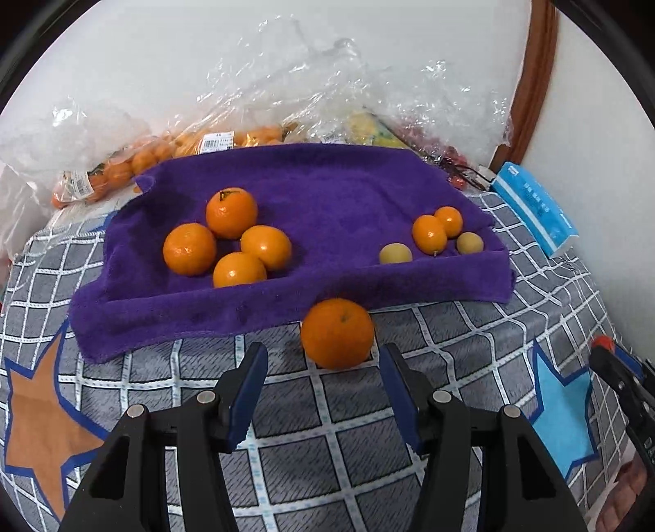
Input: How far from the camera would you say the spot at pixel [504, 186] is? Use millimeters. Format: JSON
Output: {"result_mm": 301}
Input: I'd like to know the distance between the spot at pixel [353, 89] and the spot at pixel [222, 336]. Use millimeters. Format: JSON
Output: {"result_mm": 361}
Input: Estimate how far the spot at pixel [504, 186] lies from the spot at pixel [137, 370] in the physical scene. Use millimeters. Format: JSON
Output: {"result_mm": 493}
Input: Could you check which is nearer to the camera, the spot at pixel [321, 286] or the spot at pixel [360, 258]? Format: JSON
Output: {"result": "spot at pixel [321, 286]"}
Input: The spot at pixel [327, 354] to the spot at pixel [321, 286], how far? Use millimeters. Format: JSON
Output: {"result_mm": 39}
